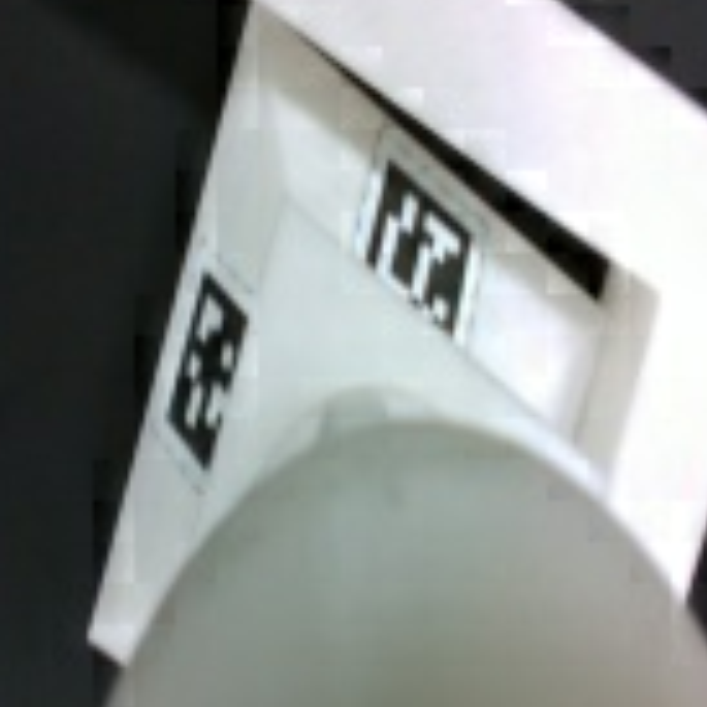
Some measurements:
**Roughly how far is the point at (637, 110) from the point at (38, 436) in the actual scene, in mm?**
Approx. 135 mm

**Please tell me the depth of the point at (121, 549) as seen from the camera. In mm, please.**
Approx. 183 mm

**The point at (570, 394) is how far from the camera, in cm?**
Approx. 17.3 cm

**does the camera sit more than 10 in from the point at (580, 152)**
Nope

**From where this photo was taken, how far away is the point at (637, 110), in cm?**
Approx. 15.4 cm

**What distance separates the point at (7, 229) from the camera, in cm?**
Approx. 18.3 cm

